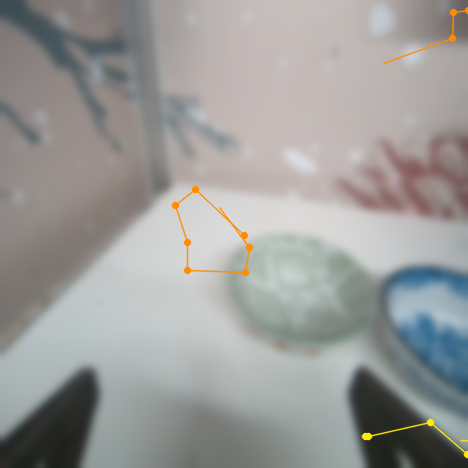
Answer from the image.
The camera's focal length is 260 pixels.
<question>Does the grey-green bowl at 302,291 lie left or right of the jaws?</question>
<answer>Right.</answer>
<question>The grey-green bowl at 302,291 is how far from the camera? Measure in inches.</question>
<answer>About 10.9 inches.</answer>
